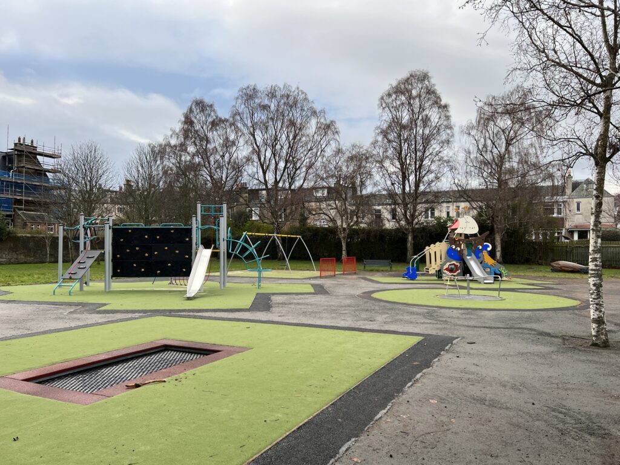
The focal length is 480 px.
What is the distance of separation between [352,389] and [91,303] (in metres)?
10.6

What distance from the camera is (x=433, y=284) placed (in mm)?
20875

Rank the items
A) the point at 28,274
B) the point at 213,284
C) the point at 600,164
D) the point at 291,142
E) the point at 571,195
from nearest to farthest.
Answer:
the point at 600,164, the point at 213,284, the point at 28,274, the point at 291,142, the point at 571,195

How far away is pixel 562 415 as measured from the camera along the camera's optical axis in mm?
4465

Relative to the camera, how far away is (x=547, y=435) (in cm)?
398

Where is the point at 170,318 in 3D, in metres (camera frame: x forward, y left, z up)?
(10.60, 3.06, -1.88)

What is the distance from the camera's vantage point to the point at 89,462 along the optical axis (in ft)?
11.0

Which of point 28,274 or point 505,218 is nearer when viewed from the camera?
point 28,274

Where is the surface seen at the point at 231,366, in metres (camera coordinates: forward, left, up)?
(6.18, 1.00, -1.70)

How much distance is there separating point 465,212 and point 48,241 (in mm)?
32988

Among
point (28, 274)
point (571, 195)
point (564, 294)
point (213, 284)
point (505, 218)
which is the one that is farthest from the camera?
point (571, 195)

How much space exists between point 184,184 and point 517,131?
2553cm

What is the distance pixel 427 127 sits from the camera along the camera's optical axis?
116 feet

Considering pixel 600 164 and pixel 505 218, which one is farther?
pixel 505 218

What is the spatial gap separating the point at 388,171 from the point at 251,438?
33617mm

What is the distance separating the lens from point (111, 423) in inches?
162

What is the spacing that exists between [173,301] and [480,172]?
1046 inches

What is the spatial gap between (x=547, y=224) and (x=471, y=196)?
21.8 ft

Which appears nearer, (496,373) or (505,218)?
(496,373)

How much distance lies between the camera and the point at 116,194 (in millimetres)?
39844

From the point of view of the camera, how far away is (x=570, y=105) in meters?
7.54

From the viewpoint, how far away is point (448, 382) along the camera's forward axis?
555 centimetres

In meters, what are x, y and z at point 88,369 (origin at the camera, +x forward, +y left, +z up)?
(6.31, 2.89, -1.78)
